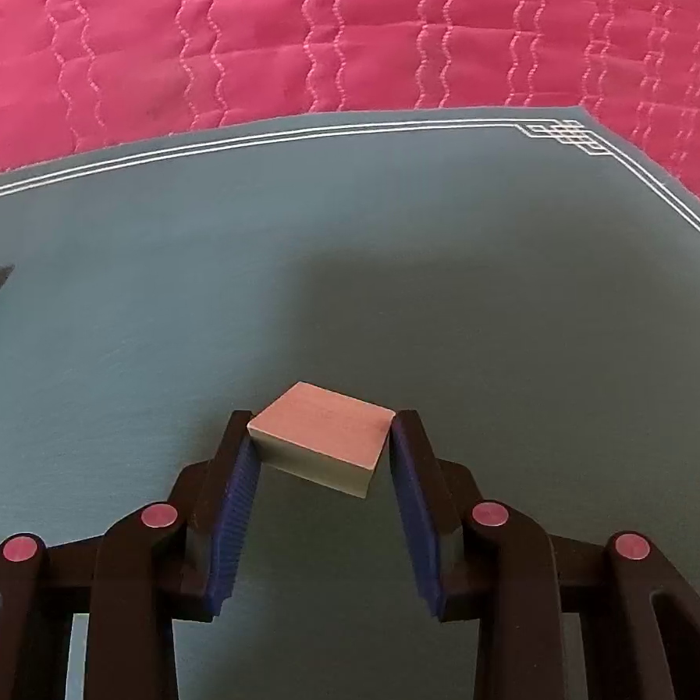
### Can you estimate how wide the tan wooden block seen at (328, 438) actually is, in inches? Number only.
1.2

